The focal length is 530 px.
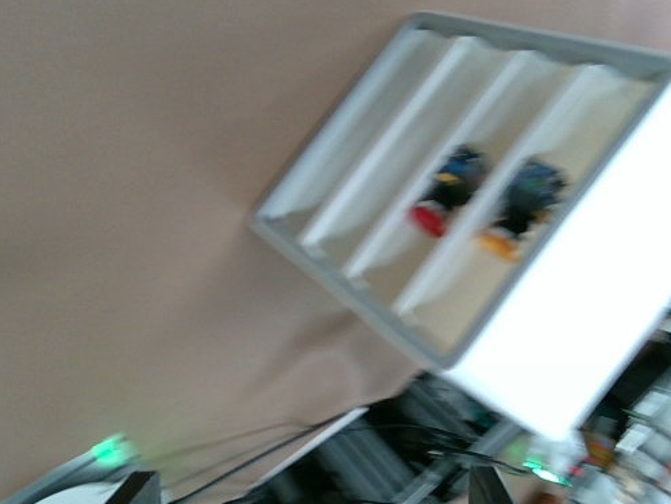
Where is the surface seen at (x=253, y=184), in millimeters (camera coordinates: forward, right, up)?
(545, -84, 69)

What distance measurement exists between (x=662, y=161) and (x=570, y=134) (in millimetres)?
75

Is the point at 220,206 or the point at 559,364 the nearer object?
the point at 559,364

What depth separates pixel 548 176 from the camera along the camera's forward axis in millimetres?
407

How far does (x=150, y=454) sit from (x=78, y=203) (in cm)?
33.7

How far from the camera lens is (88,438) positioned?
22.16 inches

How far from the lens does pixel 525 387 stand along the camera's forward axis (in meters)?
0.44

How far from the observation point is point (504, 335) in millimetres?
373

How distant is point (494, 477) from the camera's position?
0.13 metres

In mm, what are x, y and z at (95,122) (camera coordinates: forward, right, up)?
(430, -192, 103)

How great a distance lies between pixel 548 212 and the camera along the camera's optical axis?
40.2cm

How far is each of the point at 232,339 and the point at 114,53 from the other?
0.34 m

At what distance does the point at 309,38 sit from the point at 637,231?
1.133 feet

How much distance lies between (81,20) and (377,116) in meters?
0.27

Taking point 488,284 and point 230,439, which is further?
point 230,439

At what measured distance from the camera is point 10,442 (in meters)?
0.51

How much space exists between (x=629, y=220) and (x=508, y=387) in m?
0.17

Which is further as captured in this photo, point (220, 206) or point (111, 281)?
point (220, 206)

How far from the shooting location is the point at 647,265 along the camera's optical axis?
0.49m

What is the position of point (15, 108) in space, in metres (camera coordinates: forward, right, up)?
(0.395, -0.235, 0.105)

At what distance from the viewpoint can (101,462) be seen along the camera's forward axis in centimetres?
58.8

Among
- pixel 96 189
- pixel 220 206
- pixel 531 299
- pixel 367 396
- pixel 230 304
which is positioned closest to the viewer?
pixel 531 299

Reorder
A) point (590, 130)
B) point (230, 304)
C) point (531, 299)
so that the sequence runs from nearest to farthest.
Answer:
point (531, 299), point (590, 130), point (230, 304)
